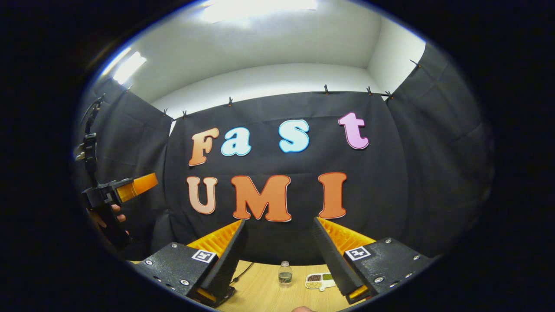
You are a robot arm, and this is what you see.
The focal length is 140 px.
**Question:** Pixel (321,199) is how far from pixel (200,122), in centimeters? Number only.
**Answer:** 109.6

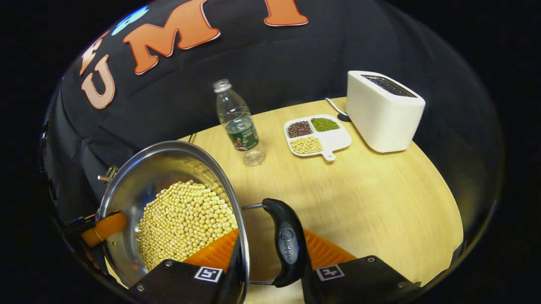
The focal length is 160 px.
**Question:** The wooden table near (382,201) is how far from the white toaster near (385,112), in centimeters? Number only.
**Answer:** 18.8

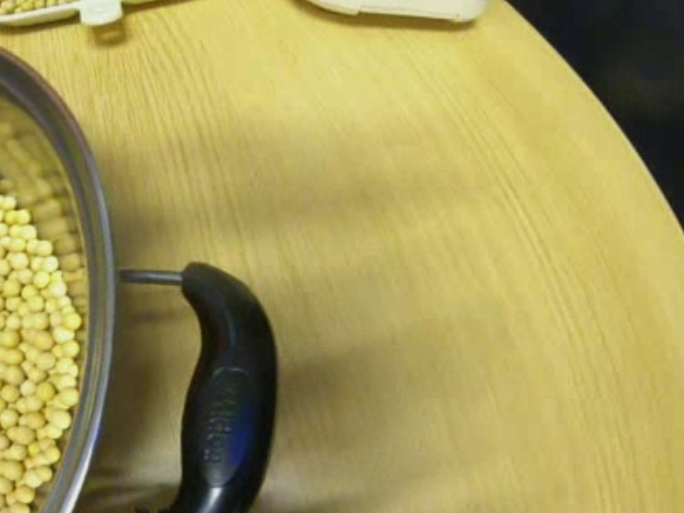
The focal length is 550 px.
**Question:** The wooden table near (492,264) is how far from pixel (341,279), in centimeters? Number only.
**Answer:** 6.5

